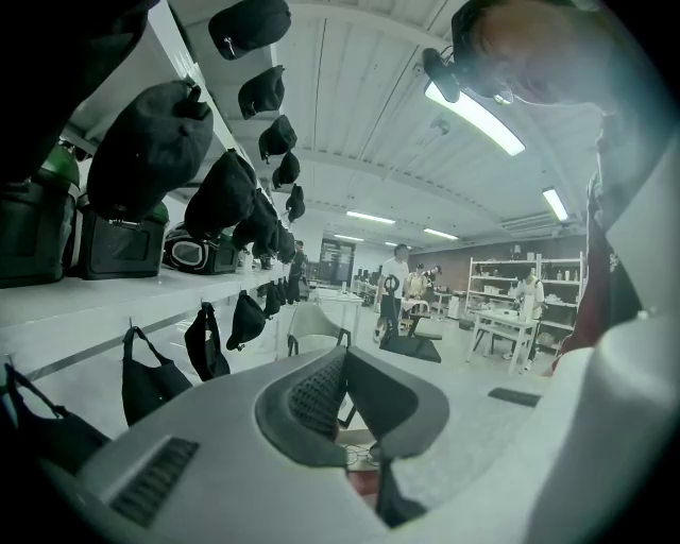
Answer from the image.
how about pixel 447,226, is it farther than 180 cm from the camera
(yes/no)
Yes.
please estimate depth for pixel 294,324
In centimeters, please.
116.3 cm.
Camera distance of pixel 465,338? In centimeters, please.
268.8 cm.
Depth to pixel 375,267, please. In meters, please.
4.666 m.
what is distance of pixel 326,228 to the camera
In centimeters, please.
441.0 cm.
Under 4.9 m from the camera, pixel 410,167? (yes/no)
Yes.
